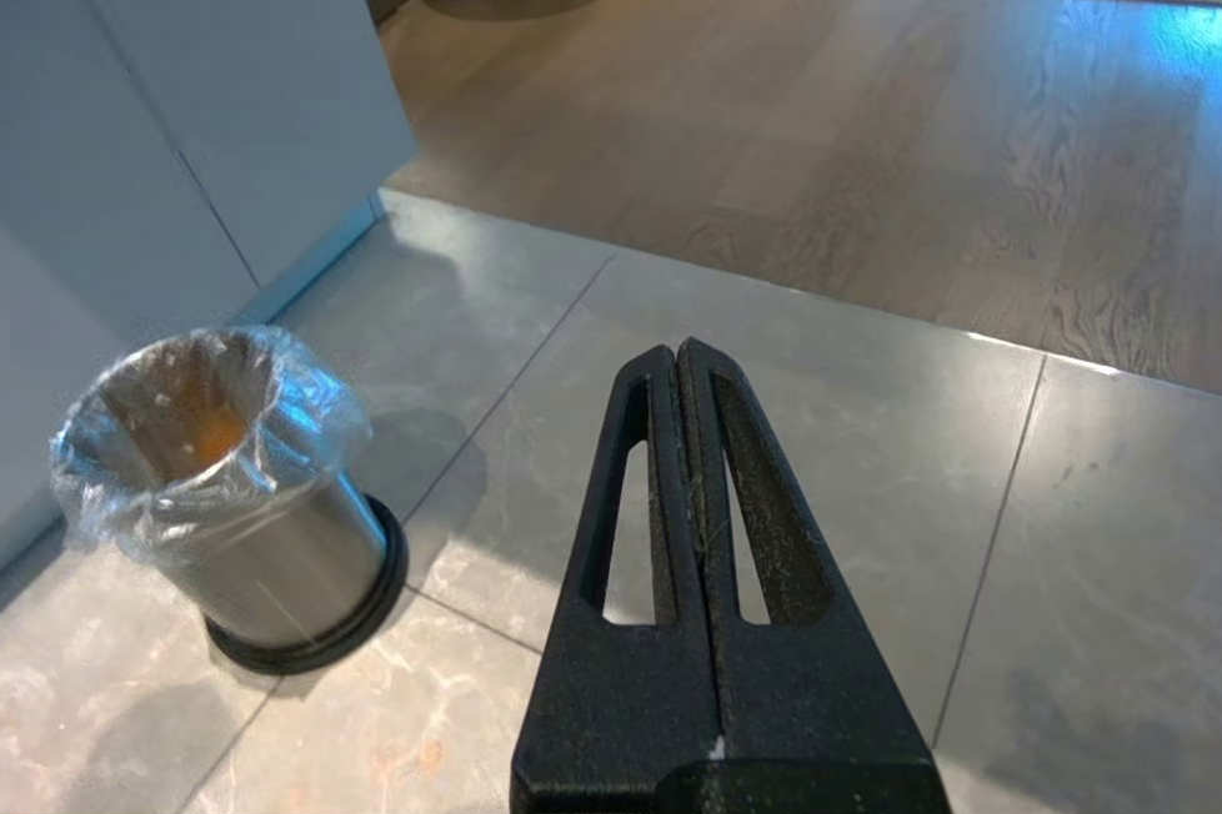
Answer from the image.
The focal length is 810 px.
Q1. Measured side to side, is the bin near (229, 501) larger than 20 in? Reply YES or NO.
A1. NO

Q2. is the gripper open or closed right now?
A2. it's closed, with its two fingers pressed together.

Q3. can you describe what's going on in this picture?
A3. a black gripper is held over a grey tiled floor, with a shiny metal trash can lined with a clear plastic bag off to the left. there are plain pale cabinet-like panels behind the can, and the tiles meet a brown wood-look floor toward the top. some bluish light reflects off the floor in the top right corner.

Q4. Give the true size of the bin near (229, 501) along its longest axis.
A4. 13.9 in

